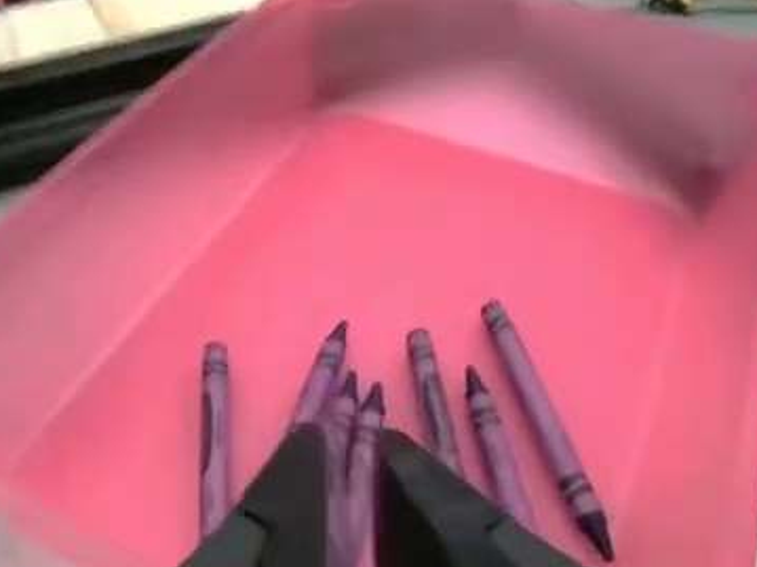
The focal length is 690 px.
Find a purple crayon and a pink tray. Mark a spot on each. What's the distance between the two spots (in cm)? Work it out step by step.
Purple crayon: pixel (561, 456), depth ~ 20.3 cm
Pink tray: pixel (439, 142), depth ~ 31.7 cm
Gap across the image ~ 12.7 cm
Depth gap = 31.7 - 20.3 = 11.4 cm
Straight-line distance = sqrt(gap across the image**2 + depth gap**2) = sqrt(12.7**2 + 11.4**2) = 17.1 cm
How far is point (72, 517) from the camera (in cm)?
20.3
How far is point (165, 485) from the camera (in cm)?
21.1
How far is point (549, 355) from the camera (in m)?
0.233
